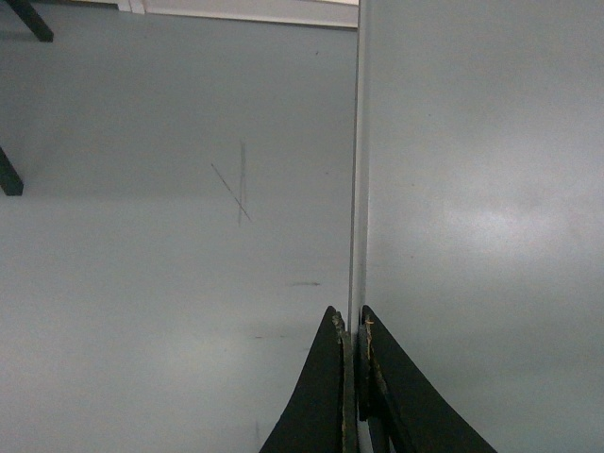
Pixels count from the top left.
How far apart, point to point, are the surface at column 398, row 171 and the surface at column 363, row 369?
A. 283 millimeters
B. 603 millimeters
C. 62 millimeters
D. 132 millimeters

C.

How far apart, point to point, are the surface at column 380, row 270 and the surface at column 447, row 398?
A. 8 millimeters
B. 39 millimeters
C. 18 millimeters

B.

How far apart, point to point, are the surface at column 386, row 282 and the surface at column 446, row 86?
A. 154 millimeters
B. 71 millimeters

B.

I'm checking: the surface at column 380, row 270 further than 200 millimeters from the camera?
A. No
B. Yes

A.

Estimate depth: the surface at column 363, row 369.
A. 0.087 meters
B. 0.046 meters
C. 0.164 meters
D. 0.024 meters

A.

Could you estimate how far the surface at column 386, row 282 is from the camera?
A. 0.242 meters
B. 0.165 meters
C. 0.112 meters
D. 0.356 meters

C.

